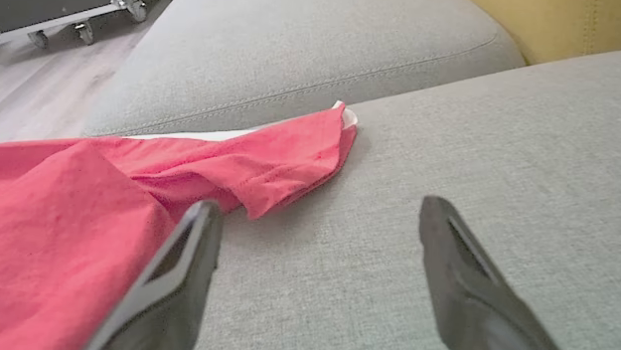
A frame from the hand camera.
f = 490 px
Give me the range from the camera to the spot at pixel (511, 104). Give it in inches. Roughly 13.2 in.
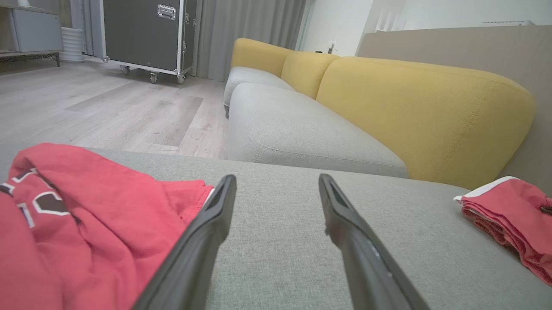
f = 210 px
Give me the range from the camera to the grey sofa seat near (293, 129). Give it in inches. Roughly 25.5 in.
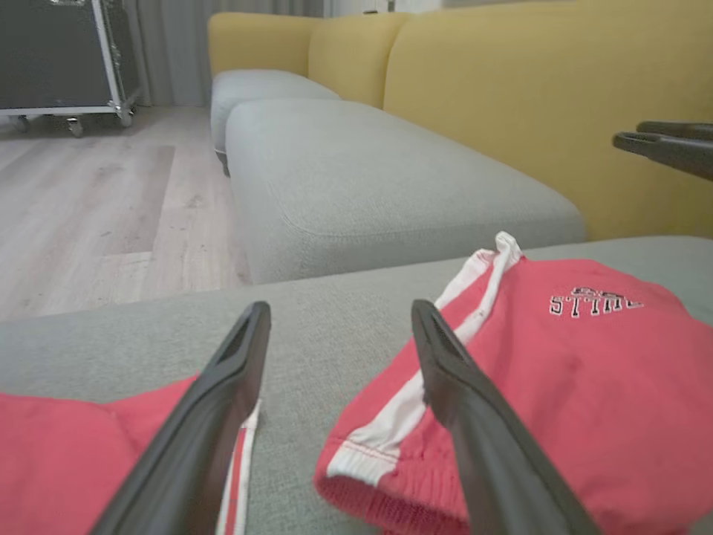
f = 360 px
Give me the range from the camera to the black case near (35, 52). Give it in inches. Roughly 67.2 in.
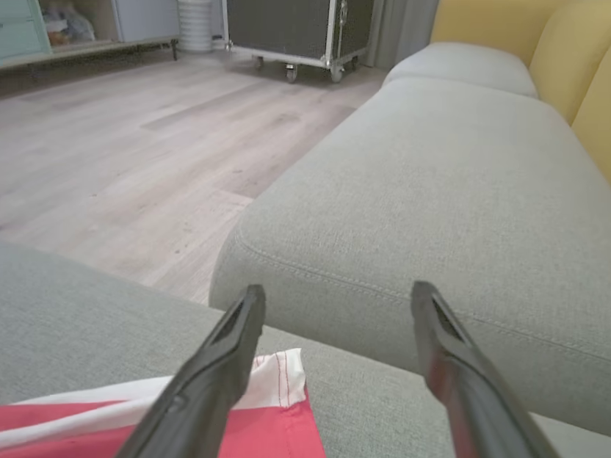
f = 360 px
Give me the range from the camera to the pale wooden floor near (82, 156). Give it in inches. Roughly 53.3 in.
